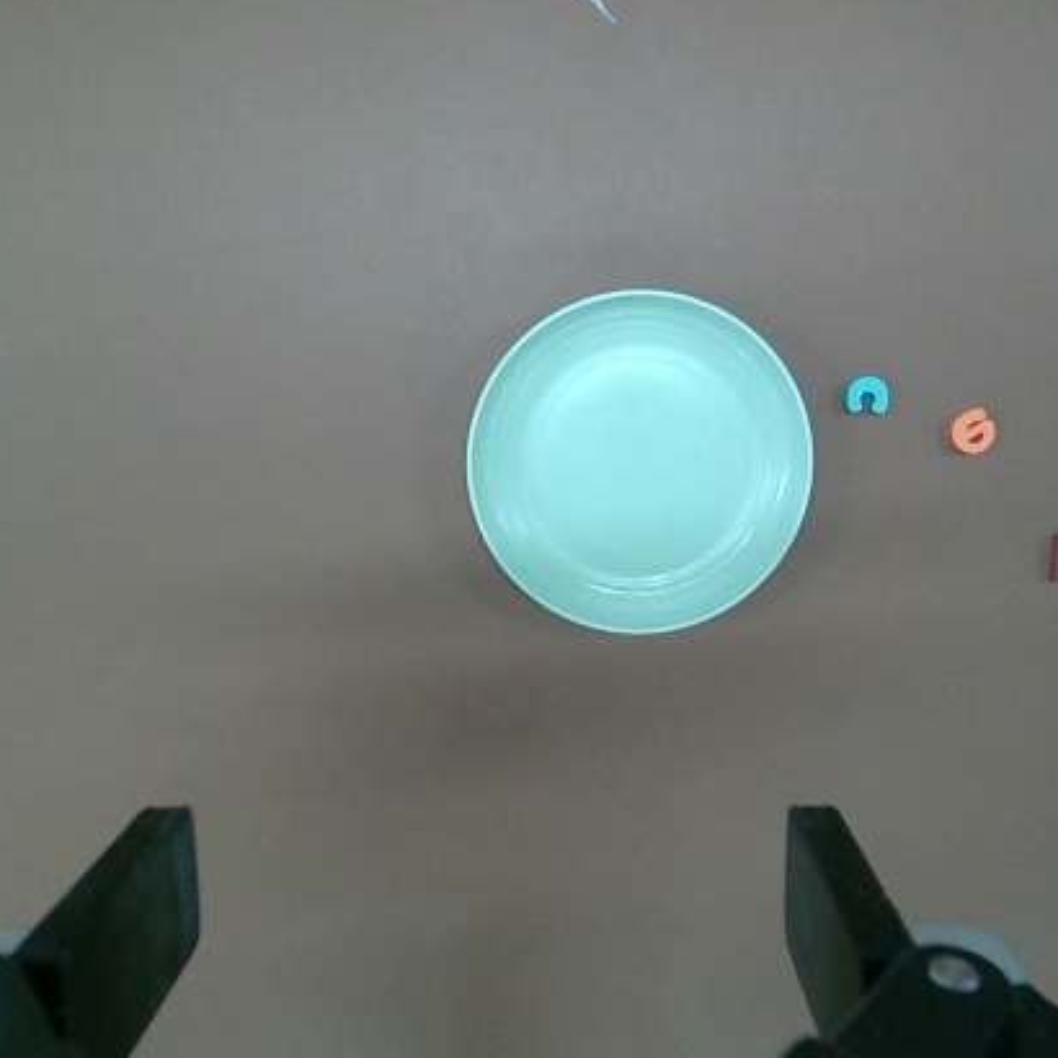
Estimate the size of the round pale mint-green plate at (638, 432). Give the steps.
True size ≈ 19.6 cm
Edges: (468, 463), (811, 463)
Apparent size = 811 − 468 = 343 px
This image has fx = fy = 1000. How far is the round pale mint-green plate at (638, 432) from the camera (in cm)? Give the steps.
Depth = focal length × true size ÷ apparent size = 1000 × 19.6 ÷ 343 = 57.1 cm
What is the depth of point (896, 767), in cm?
61.7
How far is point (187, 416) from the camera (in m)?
0.59
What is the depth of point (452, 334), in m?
0.59
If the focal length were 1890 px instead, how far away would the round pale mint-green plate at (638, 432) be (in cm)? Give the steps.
Depth = focal length × true size ÷ apparent size = 1890 × 19.6 ÷ 343 = 108.0 cm
